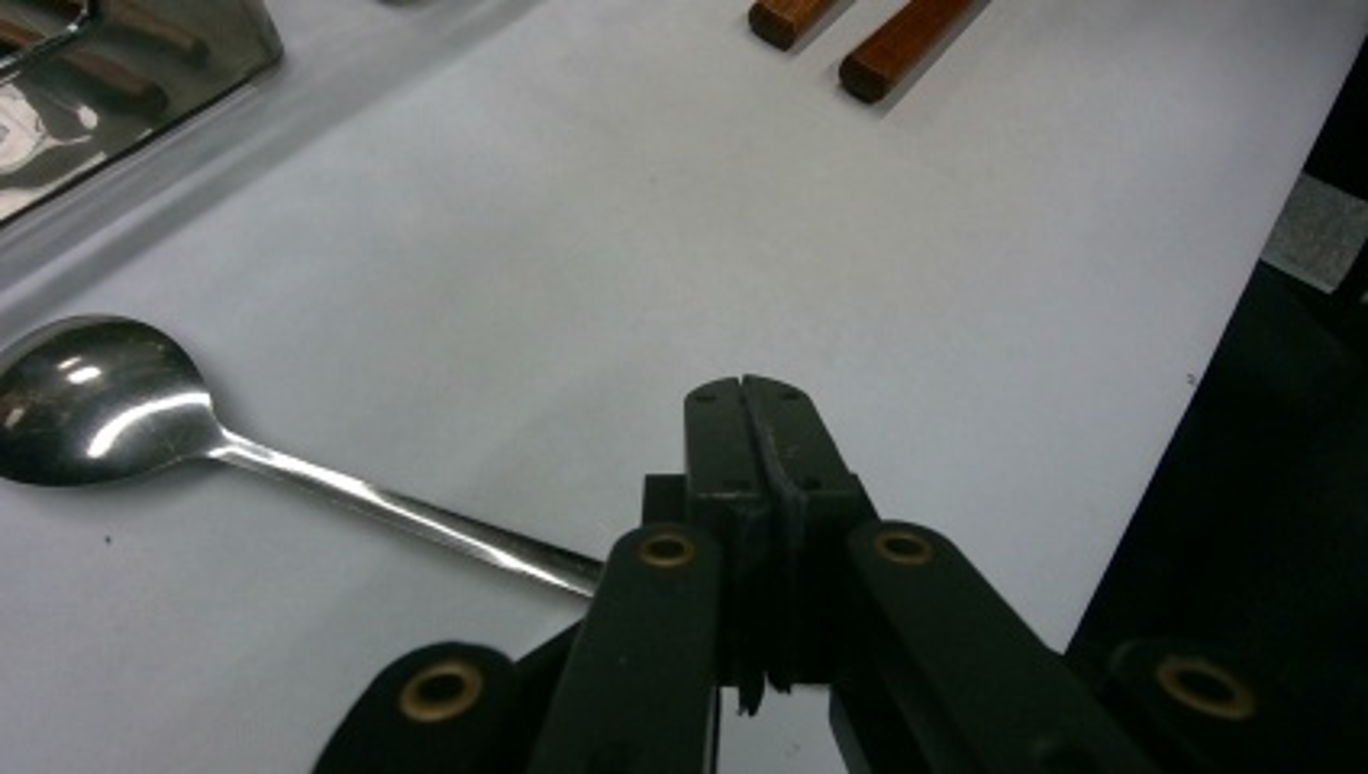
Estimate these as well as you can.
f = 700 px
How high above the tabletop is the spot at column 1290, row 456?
About 0 mm
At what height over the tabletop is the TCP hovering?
About 41 mm
